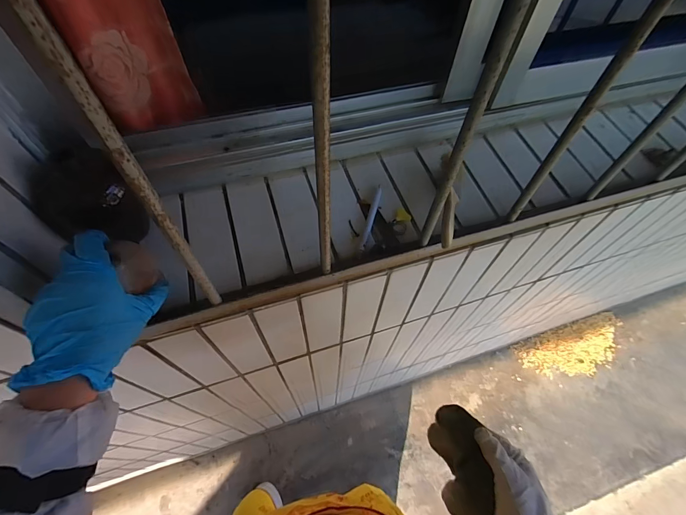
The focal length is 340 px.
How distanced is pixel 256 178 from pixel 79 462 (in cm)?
40.8

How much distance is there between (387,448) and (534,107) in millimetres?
1260

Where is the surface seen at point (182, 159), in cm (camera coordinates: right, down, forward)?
(-23.8, -14.5, 50.3)

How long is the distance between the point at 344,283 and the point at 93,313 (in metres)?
0.277

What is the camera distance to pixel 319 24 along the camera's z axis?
0.193m

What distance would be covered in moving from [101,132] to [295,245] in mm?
300

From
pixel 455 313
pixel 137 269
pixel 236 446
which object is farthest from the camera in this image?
pixel 236 446

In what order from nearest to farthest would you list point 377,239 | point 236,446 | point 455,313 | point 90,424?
point 90,424
point 377,239
point 455,313
point 236,446

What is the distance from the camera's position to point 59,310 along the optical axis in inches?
11.04

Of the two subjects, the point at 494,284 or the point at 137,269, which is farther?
the point at 494,284

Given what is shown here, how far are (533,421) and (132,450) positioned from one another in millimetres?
1499

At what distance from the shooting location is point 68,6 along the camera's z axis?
0.422m

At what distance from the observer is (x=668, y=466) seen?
1519 millimetres

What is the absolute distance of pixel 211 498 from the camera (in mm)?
1216

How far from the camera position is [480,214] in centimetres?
53.7

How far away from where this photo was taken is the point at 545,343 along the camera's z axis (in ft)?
5.292

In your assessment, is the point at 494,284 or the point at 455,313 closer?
the point at 494,284

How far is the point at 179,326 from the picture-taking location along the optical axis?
413 mm

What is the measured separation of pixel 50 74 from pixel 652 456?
228.1 centimetres

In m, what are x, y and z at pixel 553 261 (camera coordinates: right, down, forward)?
(0.417, 0.007, 0.673)

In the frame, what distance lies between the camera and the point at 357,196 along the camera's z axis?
53.6 cm

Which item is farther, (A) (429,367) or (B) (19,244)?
(A) (429,367)

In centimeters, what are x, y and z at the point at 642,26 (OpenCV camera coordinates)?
(24.6, -18.9, 27.9)
